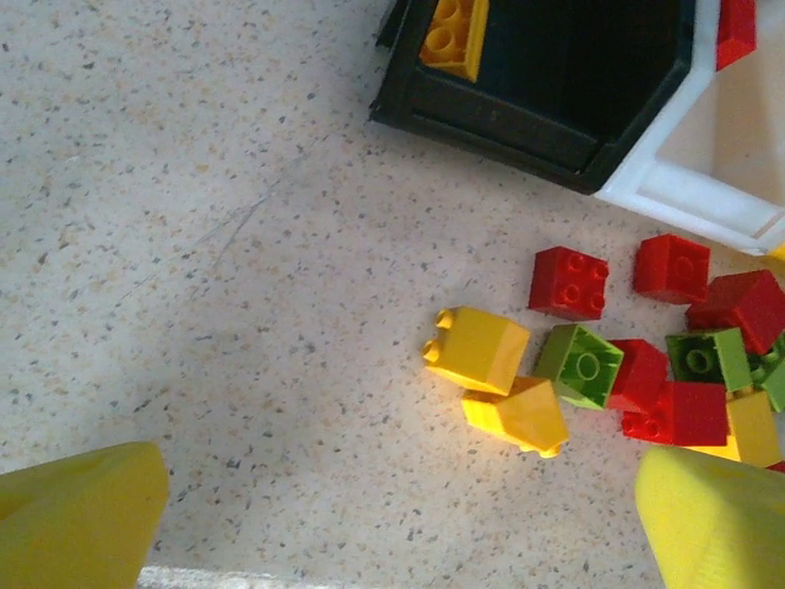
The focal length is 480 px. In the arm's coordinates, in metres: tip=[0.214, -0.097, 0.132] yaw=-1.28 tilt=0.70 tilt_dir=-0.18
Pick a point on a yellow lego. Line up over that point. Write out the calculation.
Yellow lego: at (478, 346)
Going straight down, the gripper lands at: (298, 409)
Error right in the image ~ 0.074 m
Error up in the image ~ 0.027 m
Image right, in the arm's axes = (cos(yaw), sin(yaw)) = (cos(-1.28), sin(-1.28)) = (0.287, -0.958)
Image up, in the arm's axes = (-sin(yaw), cos(yaw)) = (0.958, 0.287)
Move = error right * image right + error up * image up = 0.074 * (0.287, -0.958) + 0.027 * (0.958, 0.287) = (0.047, -0.063) m
Target = tip + move = (0.214, -0.097) + (0.047, -0.063) = (0.261, -0.160) m
Length of the move = sqrt(0.047**2 + (-0.063)**2) = 0.079 m
Already lined up (within 0.02 m)? 0.079 >= 0.02, so no
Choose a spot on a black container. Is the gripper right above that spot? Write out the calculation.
Black container: at (579, 74)
Going straight down, the gripper lands at: (298, 409)
Error right in the image ~ 0.141 m
Error up in the image ~ 0.175 m
Image right, in the arm's axes = (cos(yaw), sin(yaw)) = (cos(-1.28), sin(-1.28)) = (0.287, -0.958)
Image up, in the arm's axes = (-sin(yaw), cos(yaw)) = (0.958, 0.287)
Move = error right * image right + error up * image up = 0.141 * (0.287, -0.958) + 0.175 * (0.958, 0.287) = (0.208, -0.085) m
Target = tip + move = (0.214, -0.097) + (0.208, -0.085) = (0.422, -0.182) m
Length of the move = sqrt(0.208**2 + (-0.085)**2) = 0.225 m
Lined up (within 0.02 m)? 0.225 >= 0.02, so no
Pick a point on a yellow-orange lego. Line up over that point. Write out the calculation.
Yellow-orange lego: at (450, 49)
Going straight down, the gripper lands at: (298, 409)
Error right in the image ~ 0.058 m
Error up in the image ~ 0.162 m
Image right, in the arm's axes = (cos(yaw), sin(yaw)) = (cos(-1.28), sin(-1.28)) = (0.287, -0.958)
Image up, in the arm's axes = (-sin(yaw), cos(yaw)) = (0.958, 0.287)
Move = error right * image right + error up * image up = 0.058 * (0.287, -0.958) + 0.162 * (0.958, 0.287) = (0.172, -0.009) m
Target = tip + move = (0.214, -0.097) + (0.172, -0.009) = (0.386, -0.106) m
Length of the move = sqrt(0.172**2 + (-0.009)**2) = 0.172 m
Already lined up (within 0.02 m)? 0.172 >= 0.02, so no
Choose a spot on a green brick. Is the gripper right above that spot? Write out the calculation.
Green brick: at (582, 365)
Going straight down, the gripper lands at: (298, 409)
Error right in the image ~ 0.137 m
Error up in the image ~ 0.019 m
Image right, in the arm's axes = (cos(yaw), sin(yaw)) = (cos(-1.28), sin(-1.28)) = (0.287, -0.958)
Image up, in the arm's axes = (-sin(yaw), cos(yaw)) = (0.958, 0.287)
Move = error right * image right + error up * image up = 0.137 * (0.287, -0.958) + 0.019 * (0.958, 0.287) = (0.058, -0.126) m
Target = tip + move = (0.214, -0.097) + (0.058, -0.126) = (0.272, -0.223) m
Length of the move = sqrt(0.058**2 + (-0.126)**2) = 0.139 m
Lined up (within 0.02 m)? 0.139 >= 0.02, so no
